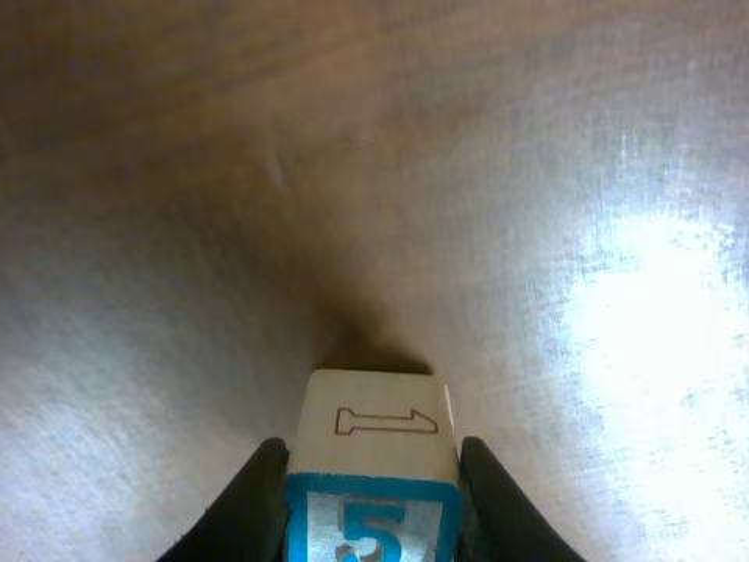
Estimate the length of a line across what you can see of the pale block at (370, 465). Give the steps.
Real span ~ 2.6 cm
Opposite edges: (289, 465), (456, 465)
Span in the image = 456 - 289 = 167 px
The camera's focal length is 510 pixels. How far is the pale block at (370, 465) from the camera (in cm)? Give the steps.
Distance from the camera = focal length * real span / span in the image = 510 * 2.6 / 167 = 7.9 cm
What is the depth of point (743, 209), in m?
0.099
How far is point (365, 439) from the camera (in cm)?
8.3
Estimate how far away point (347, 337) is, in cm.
10.7
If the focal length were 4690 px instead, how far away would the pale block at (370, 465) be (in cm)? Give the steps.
Distance from the camera = focal length * real span / span in the image = 4690 * 2.6 / 167 = 73.0 cm
